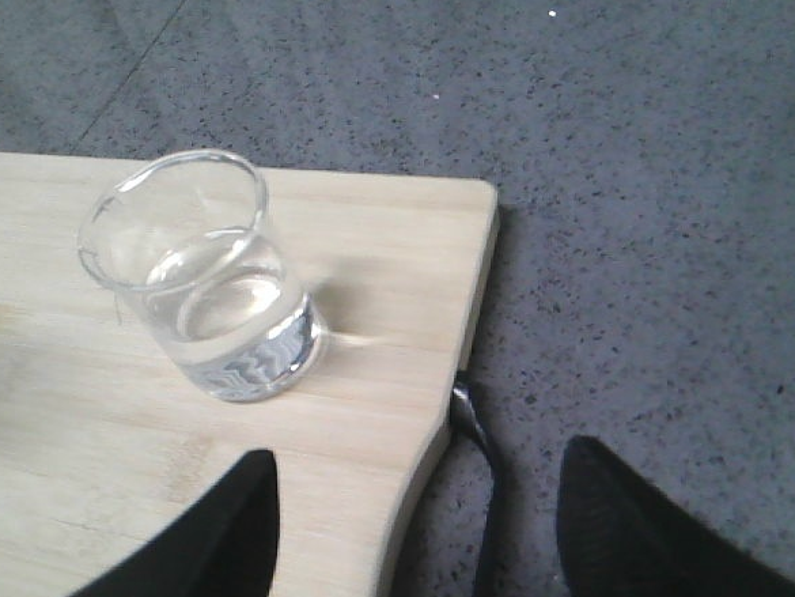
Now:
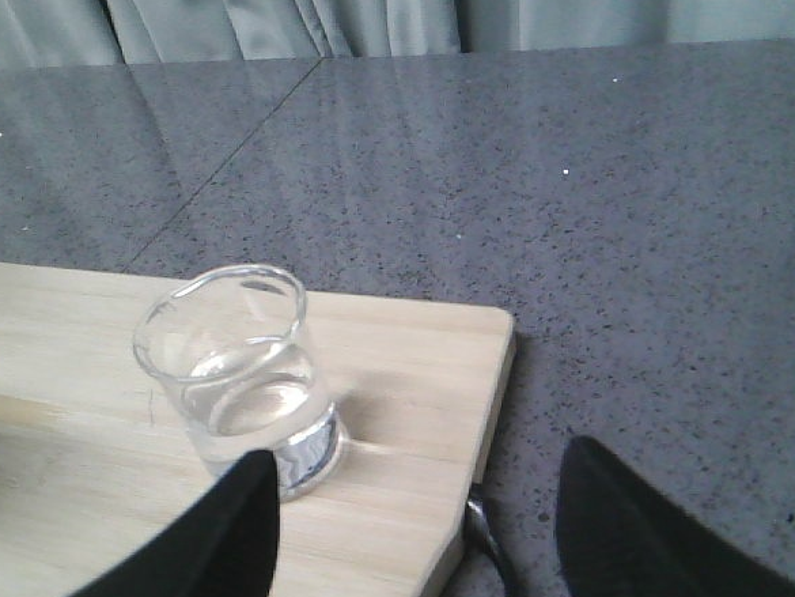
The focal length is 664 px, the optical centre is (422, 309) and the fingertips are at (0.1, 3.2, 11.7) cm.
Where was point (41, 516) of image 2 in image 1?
[15, 424]
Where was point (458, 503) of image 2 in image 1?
[444, 393]
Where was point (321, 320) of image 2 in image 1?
[289, 201]
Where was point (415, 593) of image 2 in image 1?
[403, 485]
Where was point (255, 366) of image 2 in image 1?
[218, 267]
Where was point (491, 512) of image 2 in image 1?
[477, 396]
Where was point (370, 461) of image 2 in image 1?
[350, 353]
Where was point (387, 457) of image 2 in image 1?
[368, 348]
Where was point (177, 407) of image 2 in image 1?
[139, 314]
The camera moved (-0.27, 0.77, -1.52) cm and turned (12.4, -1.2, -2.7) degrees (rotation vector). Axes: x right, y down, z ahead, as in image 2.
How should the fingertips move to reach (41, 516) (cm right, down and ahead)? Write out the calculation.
Match in image 1: (15, 424)
Lens distortion: small
Corrected for the turn = (15, 424) rotated by (-12.4, 1.2, 2.7) degrees = (1, 557)
Parallax in y = 557 - 516 = 41 px
Pixels from centre = 557 - 309 = 248 px
Depth = (focal length · move down - pixels from centre · move ahead) / parallax = (664 · 0.77 - 248 · (-1.52)) / 41 = (511.28 - (-376.96)) / 41 = 888.24 / 41 = 21.7 cm
Right of the camera ≈ -12.3 cm
Down from the camera ≈ 6.7 cm
From the fingertips = (right, down, depth) - fingertips = (-12.3, 6.7, 21.7) - (0.1, 3.2, 11.7) = (-12.4, 3.5, 10.0) cm
Is that point where the fingertips would close? no
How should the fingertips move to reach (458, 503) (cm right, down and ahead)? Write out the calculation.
Match in image 1: (444, 393)
Lens distortion: small
Corrected for the turn = (444, 393) rotated by (-12.4, 1.2, 2.7) degrees = (452, 547)
Parallax in y = 547 - 503 = 44 px
Pixels from centre = 547 - 309 = 238 px
Depth = (focal length · move down - pixels from centre · move ahead) / parallax = (664 · 0.77 - 238 · (-1.52)) / 44 = (511.28 - (-361.76)) / 44 = 873.04 / 44 = 19.8 cm
Right of the camera = (x - centre x) · depth / focal length = (458 - 422) · 19.8 / 664 = 1.1 cm
Down from the camera = (y - centre y) · depth / focal length = (503 - 309) · 19.8 / 664 = 5.8 cm
From the fingertips = (right, down, depth) - fingertips = (1.1, 5.8, 19.8) - (0.1, 3.2, 11.7) = (1.0, 2.6, 8.1) cm
Is that point where the fingertips would close? no
